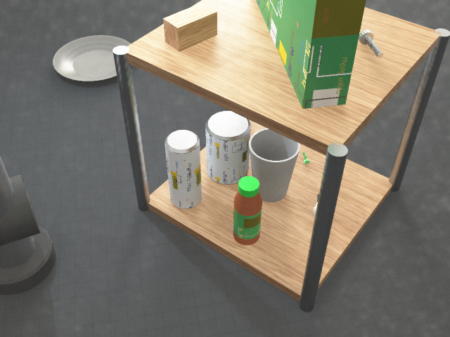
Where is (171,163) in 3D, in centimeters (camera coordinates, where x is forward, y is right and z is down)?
(84.0, -8.2, -0.8)

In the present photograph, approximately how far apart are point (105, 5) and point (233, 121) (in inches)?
27.95

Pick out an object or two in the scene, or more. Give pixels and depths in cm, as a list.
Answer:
- block (190, 27): 70.5 cm
- cup (273, 170): 85.6 cm

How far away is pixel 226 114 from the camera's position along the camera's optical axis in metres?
0.92

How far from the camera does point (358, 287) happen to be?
0.82 meters

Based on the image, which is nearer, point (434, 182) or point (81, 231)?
point (81, 231)

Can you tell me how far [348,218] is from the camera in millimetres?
897

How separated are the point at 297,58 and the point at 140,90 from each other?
60.4 cm

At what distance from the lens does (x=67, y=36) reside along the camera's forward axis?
52.02 inches

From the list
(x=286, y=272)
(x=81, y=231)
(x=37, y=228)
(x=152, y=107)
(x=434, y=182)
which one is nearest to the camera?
(x=37, y=228)

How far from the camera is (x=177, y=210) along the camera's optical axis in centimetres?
90.9

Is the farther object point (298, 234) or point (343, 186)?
point (343, 186)

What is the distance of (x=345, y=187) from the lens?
0.95m

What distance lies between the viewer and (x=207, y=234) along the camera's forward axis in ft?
2.86

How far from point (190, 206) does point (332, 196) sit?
1.104ft

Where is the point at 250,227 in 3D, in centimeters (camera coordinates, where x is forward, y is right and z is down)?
(82.7, 3.9, 8.8)

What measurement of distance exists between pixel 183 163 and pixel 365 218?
12.27 inches

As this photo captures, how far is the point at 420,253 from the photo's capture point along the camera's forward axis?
86.6cm
